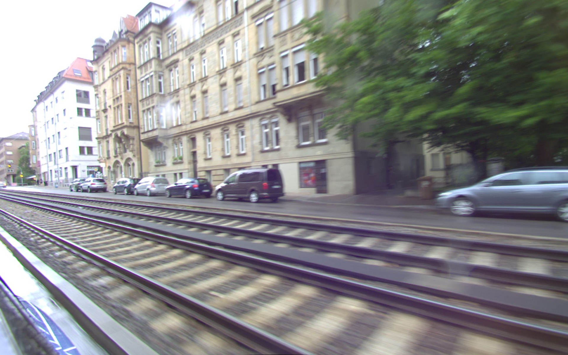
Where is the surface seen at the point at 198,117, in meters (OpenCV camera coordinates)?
(-7.45, -5.27, 27.22)

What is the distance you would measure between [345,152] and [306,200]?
12.1ft

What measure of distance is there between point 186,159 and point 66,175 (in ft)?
143

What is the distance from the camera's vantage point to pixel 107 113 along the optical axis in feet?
137

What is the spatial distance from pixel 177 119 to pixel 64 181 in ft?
139

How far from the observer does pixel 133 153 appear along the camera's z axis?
36145 millimetres

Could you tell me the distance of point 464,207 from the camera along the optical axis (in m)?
9.27

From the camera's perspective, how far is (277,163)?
20.7m

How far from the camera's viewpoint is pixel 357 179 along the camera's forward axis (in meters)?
17.2

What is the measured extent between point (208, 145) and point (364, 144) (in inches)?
579

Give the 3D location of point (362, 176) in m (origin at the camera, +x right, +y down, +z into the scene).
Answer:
(4.94, 0.00, 17.60)

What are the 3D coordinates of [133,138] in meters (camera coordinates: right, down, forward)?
(-17.92, -4.49, 36.21)

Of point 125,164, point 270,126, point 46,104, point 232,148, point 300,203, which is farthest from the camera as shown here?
point 46,104

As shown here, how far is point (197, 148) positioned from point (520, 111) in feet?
79.2

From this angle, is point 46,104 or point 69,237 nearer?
point 69,237

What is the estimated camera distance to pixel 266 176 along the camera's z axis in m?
15.5

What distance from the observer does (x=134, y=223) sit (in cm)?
935

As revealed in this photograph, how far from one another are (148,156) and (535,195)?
112ft

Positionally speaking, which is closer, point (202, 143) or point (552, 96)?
point (552, 96)

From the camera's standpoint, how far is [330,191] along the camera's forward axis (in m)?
17.9

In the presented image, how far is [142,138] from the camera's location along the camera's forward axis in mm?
32622

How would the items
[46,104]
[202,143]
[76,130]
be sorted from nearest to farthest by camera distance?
[202,143] < [76,130] < [46,104]

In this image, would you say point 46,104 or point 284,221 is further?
point 46,104
